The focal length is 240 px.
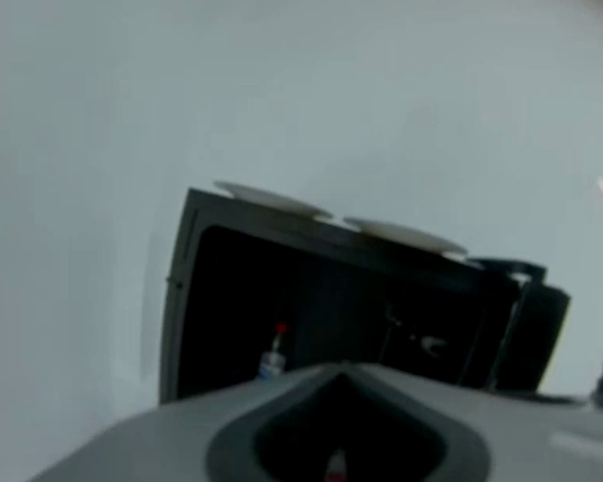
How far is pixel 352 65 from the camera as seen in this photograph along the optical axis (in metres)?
0.570

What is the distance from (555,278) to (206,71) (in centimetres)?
119.4

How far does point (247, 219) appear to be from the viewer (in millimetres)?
245

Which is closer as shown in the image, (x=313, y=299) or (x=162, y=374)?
(x=162, y=374)

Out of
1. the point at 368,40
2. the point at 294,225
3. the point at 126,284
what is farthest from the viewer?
the point at 126,284

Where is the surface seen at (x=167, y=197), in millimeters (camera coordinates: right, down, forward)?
(-405, -132, 677)

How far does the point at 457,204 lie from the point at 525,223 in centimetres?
19.5

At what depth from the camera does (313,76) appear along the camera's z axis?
59.5cm

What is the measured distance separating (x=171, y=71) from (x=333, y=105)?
58.3cm

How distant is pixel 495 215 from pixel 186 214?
2.095 feet

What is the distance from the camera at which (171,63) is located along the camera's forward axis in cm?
67.6

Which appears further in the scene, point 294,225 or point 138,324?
point 138,324

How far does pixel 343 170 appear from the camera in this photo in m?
0.569

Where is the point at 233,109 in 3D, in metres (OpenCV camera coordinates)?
(-0.206, -0.383, 0.643)

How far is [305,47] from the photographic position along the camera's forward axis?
0.604 metres

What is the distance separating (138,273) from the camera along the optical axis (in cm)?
65.6

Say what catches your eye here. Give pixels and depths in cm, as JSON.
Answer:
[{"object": "bottle", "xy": [275, 352], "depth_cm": 51.6}]

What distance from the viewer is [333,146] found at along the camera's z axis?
1.889 ft
